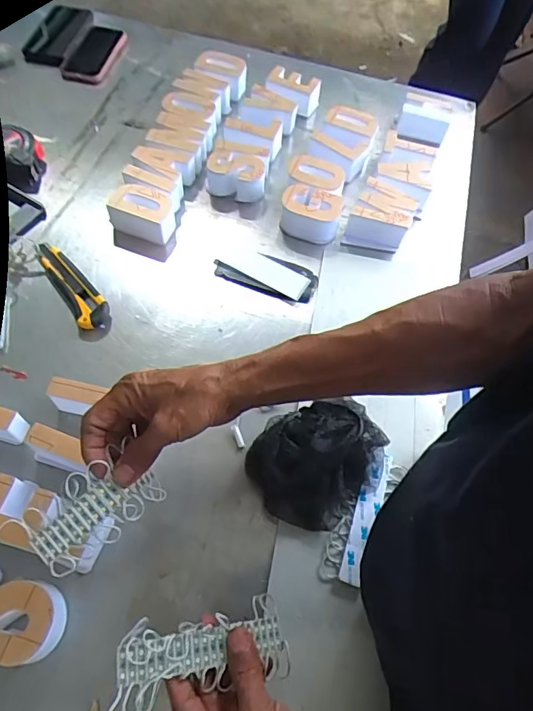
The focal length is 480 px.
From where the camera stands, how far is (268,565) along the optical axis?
0.49 meters

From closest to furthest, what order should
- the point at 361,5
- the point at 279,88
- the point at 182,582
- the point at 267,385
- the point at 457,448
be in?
the point at 457,448
the point at 267,385
the point at 182,582
the point at 279,88
the point at 361,5

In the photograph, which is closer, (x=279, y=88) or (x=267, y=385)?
(x=267, y=385)

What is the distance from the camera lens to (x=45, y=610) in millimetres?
421

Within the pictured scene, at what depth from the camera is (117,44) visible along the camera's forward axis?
873mm

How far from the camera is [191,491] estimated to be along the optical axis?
20.14 inches

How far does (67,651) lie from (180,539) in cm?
13.7

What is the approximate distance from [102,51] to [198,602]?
35.16 inches

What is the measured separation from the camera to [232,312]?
0.63 m

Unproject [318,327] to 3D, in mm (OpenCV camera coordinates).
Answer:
(69, -37, 642)

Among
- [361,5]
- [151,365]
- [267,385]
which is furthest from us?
[361,5]

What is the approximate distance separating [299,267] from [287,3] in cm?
230.7

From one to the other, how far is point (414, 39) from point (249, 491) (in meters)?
2.65

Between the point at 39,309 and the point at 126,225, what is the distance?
163 mm

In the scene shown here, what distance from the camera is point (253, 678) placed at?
35.8cm

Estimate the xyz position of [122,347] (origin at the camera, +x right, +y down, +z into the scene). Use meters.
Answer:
(-0.179, -0.010, 0.600)

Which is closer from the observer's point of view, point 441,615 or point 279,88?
point 441,615

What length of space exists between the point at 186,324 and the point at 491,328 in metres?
0.38

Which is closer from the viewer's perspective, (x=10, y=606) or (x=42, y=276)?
(x=10, y=606)

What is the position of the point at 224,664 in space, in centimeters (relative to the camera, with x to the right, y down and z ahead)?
(-3.2, 23.9, 37.6)

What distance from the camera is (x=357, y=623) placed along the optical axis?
0.46 m

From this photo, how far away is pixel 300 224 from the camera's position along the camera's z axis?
0.69 m

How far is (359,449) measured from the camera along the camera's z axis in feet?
1.70
